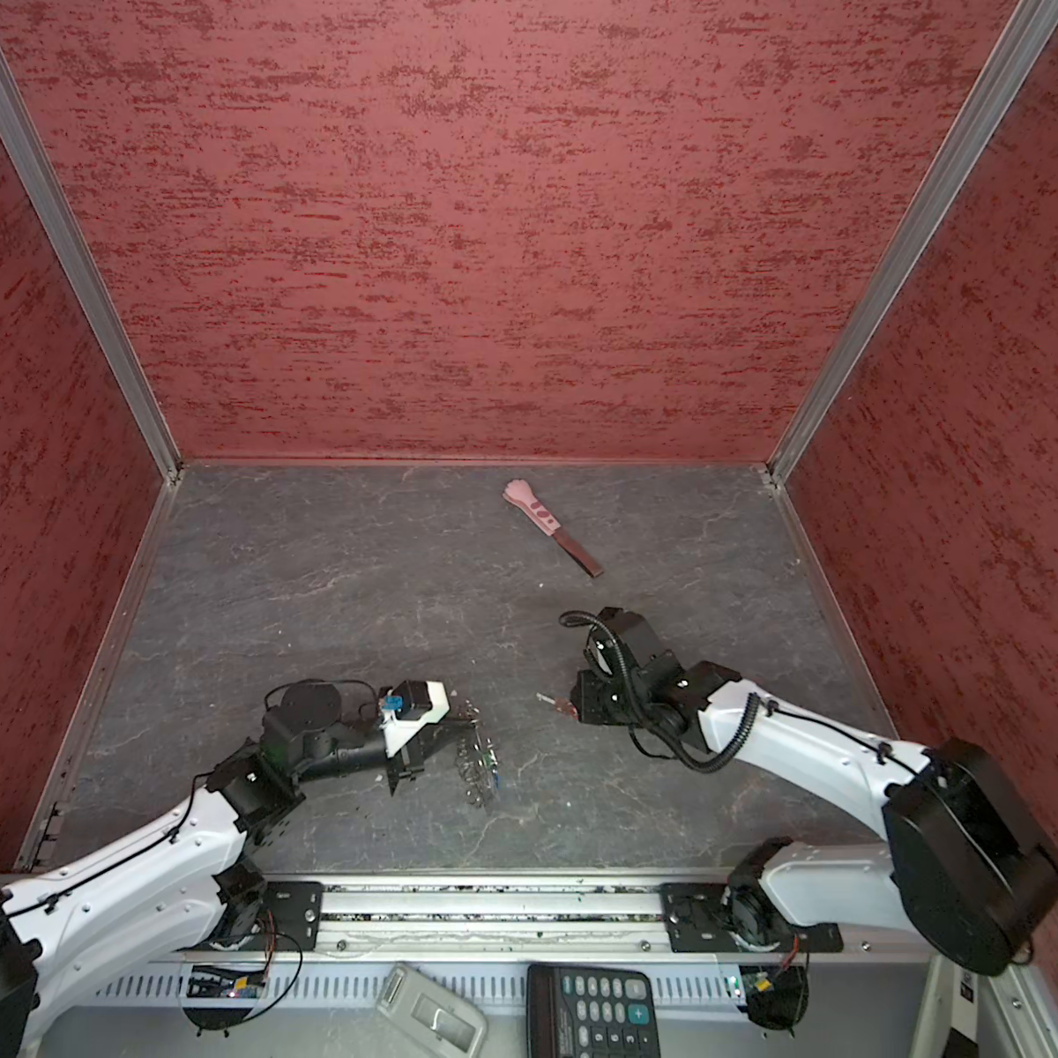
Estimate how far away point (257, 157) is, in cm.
84.3
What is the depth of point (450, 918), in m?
0.764
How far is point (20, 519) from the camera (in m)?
0.834
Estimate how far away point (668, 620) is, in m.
1.021
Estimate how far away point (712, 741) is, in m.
0.613
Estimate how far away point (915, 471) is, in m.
0.929
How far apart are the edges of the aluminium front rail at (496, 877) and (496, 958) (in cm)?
8.3
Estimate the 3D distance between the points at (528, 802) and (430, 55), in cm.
93.1
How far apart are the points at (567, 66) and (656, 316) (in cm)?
39.0
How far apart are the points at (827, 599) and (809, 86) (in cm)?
77.5
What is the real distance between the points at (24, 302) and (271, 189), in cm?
36.3
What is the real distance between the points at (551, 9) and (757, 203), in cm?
38.2
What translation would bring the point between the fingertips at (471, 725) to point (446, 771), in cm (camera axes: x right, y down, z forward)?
-2.8, 10.9, 14.4
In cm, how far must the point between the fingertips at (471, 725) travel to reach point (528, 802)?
19.9
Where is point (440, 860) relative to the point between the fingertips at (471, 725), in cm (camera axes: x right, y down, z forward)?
-3.6, 19.4, 7.8
